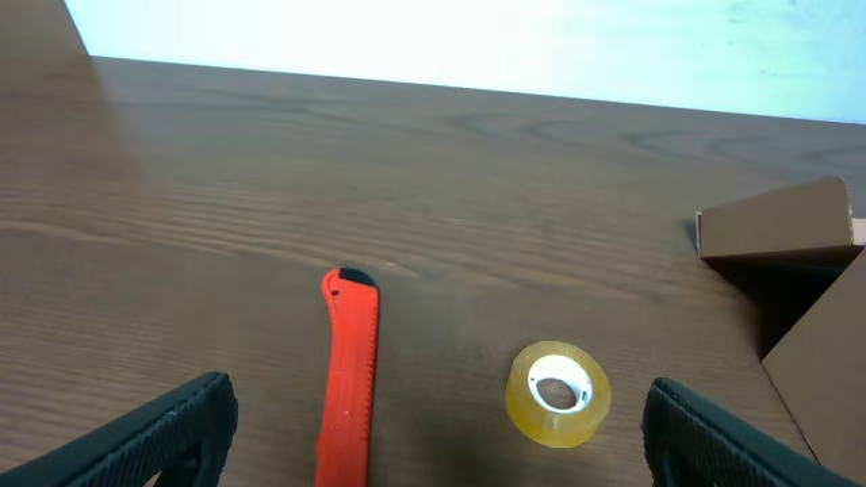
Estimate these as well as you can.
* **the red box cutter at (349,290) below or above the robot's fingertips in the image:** Above.
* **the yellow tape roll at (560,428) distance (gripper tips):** 155 millimetres.
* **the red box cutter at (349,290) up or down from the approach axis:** Down.
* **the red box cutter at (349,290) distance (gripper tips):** 195 millimetres.
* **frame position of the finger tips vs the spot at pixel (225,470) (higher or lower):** Higher.
